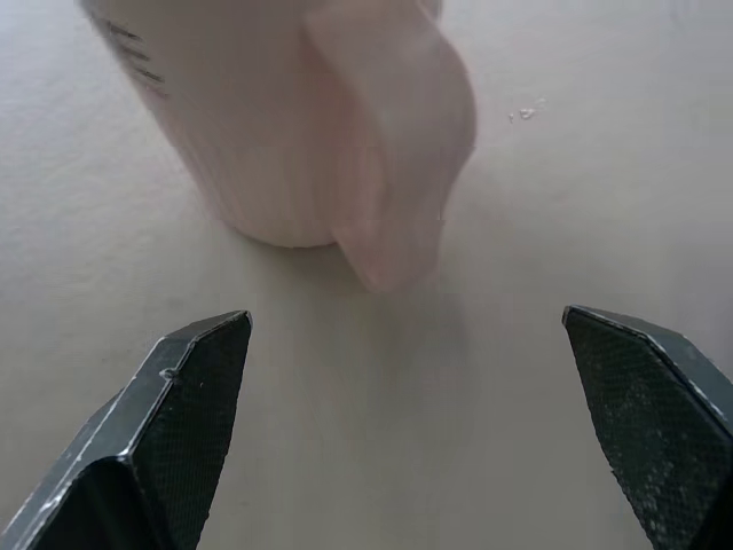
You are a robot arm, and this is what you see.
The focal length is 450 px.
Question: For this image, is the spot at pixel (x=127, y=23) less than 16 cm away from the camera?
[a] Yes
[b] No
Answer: a

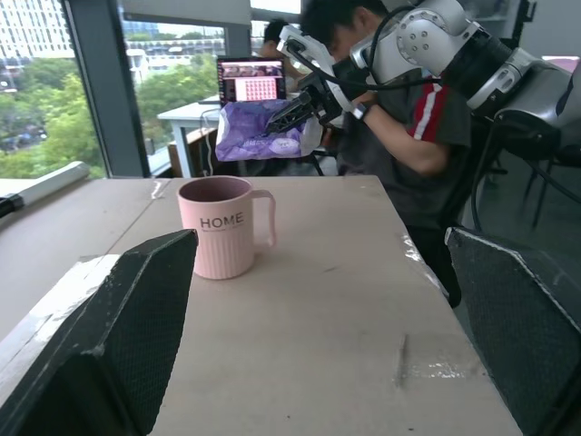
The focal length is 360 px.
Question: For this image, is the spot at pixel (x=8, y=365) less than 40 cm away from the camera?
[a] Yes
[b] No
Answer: a

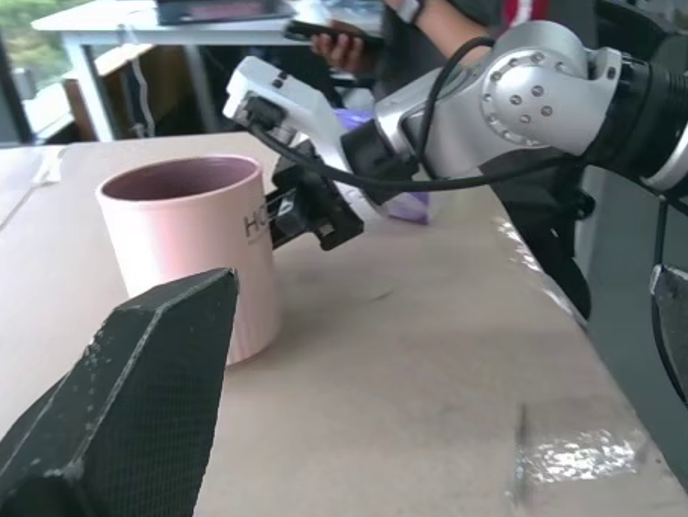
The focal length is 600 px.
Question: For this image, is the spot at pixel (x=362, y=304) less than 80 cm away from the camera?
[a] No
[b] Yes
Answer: b

